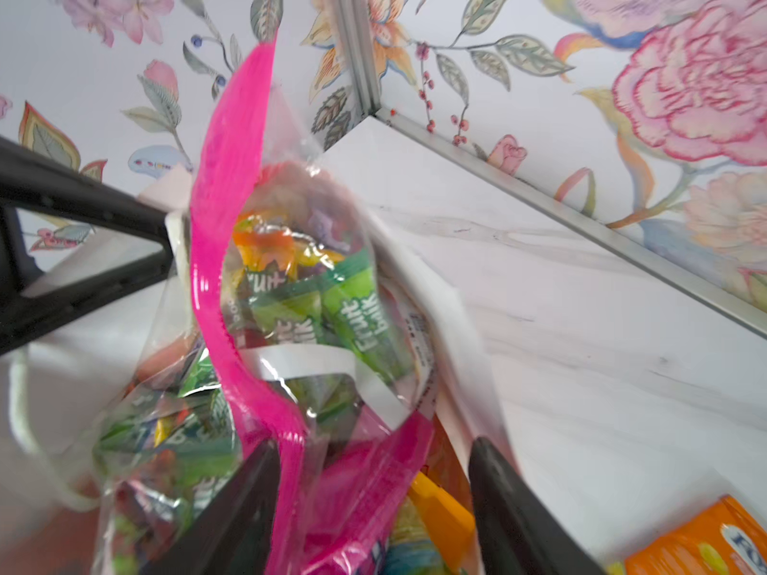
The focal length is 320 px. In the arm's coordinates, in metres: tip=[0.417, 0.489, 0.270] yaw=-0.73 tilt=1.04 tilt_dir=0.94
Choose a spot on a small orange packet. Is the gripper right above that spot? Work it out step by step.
Small orange packet: at (721, 544)
Going straight down, the gripper lands at: (418, 484)
Offset right in the picture: about 0.216 m
Offset up in the picture: about -0.035 m
Picture right, in the arm's axes = (cos(yaw), sin(yaw)) = (cos(-0.73), sin(-0.73)) = (0.745, -0.667)
Picture up, in the arm's axes = (-sin(yaw), cos(yaw)) = (0.667, 0.745)
Move = offset right * picture right + offset up * picture up = 0.216 * (0.745, -0.667) + (-0.035) * (0.667, 0.745) = (0.138, -0.170) m
Goal = tip + move = (0.417, 0.489) + (0.138, -0.170) = (0.555, 0.319) m
Length of the move = sqrt(0.138^2 + (-0.170)^2) = 0.219 m
Lined up (within 0.02 m)? 0.219 >= 0.02, so no
